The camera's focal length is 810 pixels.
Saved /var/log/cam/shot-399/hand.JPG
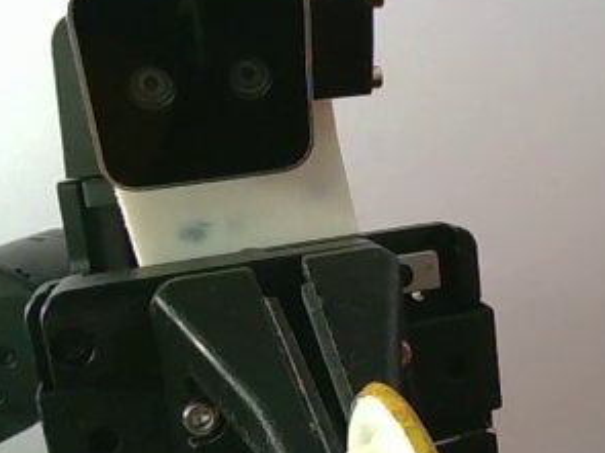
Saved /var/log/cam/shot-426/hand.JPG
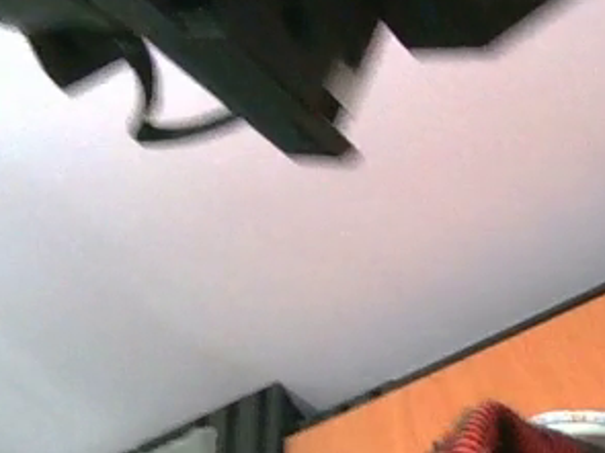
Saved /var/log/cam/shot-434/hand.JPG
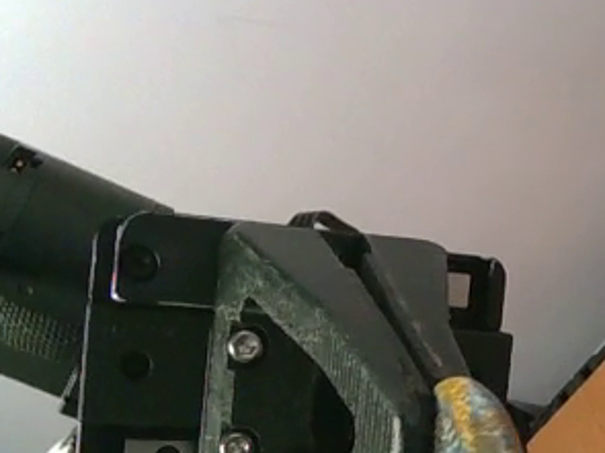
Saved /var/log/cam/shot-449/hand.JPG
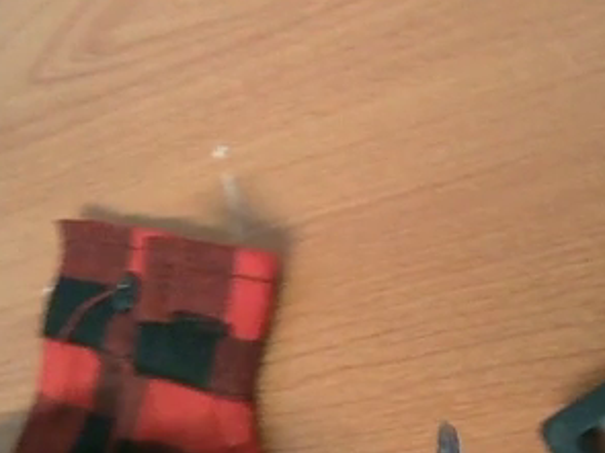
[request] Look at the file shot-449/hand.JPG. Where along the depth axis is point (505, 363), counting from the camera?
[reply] approximately 0.178 metres
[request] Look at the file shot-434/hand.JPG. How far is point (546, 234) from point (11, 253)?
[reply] approximately 0.484 metres
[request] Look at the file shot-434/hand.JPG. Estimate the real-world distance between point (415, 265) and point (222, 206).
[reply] approximately 0.466 metres
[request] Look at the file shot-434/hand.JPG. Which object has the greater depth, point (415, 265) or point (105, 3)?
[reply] point (105, 3)
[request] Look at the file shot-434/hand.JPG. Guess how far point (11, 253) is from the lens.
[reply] approximately 0.247 metres
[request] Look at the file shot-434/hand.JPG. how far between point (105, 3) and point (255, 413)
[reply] approximately 0.454 metres
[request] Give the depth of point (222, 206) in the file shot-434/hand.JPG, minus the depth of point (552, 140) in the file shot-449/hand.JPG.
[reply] 0.444 metres
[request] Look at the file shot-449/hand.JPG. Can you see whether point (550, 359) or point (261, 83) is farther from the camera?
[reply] point (261, 83)
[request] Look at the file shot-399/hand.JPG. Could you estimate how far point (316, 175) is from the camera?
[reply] approximately 0.192 metres
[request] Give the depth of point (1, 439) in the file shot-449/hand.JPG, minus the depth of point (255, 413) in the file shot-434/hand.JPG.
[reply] 0.139 metres
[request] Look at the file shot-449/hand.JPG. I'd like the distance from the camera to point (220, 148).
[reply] approximately 0.257 metres
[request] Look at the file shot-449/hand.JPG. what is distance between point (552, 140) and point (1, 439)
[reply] approximately 0.229 metres
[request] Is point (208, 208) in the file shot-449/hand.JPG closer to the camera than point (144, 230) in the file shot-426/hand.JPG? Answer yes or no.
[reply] yes
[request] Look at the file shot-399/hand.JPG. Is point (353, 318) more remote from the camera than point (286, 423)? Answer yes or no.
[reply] yes
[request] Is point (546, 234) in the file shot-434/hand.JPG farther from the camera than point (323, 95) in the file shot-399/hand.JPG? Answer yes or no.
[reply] yes
